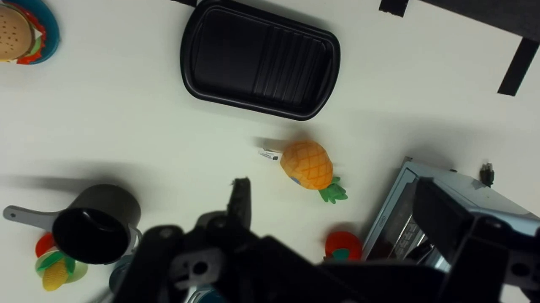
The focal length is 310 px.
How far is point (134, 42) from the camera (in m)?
0.47
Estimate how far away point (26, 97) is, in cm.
46.6
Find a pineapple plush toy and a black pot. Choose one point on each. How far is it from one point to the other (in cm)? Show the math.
Pineapple plush toy: pixel (306, 164), depth ≈ 52.6 cm
Black pot: pixel (93, 227), depth ≈ 56.2 cm
Gap in the image plane ≈ 40.1 cm
Depth gap = 56.2 − 52.6 = 3.6 cm
Distance = √(gap in the image plane² + depth gap²) = √(40.1² + 3.6²) = 40.3 cm
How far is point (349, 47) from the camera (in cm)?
53.6
